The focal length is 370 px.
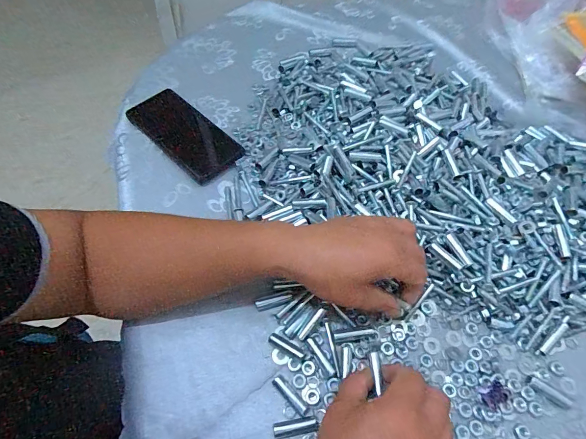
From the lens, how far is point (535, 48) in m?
0.597

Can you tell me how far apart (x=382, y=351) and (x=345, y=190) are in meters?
0.187

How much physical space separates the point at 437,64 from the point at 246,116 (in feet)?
1.088

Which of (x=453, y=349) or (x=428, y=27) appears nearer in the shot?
(x=453, y=349)

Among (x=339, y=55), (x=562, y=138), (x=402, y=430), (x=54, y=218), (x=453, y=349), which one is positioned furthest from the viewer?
(x=339, y=55)

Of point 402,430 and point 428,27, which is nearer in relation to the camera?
point 402,430

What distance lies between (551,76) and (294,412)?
24.50 inches

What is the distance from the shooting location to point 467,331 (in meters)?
0.382

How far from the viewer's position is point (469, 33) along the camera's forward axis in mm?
665

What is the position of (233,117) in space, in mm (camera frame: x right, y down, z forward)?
(-84, -143, 518)

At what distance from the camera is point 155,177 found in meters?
0.455

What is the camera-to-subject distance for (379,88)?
0.532 m

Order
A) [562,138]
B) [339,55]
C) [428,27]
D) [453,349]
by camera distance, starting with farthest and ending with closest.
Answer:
1. [428,27]
2. [339,55]
3. [562,138]
4. [453,349]

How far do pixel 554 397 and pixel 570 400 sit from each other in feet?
0.053

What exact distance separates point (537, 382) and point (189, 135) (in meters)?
0.487

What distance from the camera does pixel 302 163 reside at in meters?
0.460

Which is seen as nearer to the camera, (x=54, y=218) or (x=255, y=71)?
(x=54, y=218)

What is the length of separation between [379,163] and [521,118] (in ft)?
0.889

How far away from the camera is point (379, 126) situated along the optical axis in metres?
0.470

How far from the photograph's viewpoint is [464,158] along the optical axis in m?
0.462

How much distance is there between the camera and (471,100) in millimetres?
557

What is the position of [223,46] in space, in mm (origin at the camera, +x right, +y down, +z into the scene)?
(-112, -281, 596)

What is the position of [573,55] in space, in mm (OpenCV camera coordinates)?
(440, -257, 576)
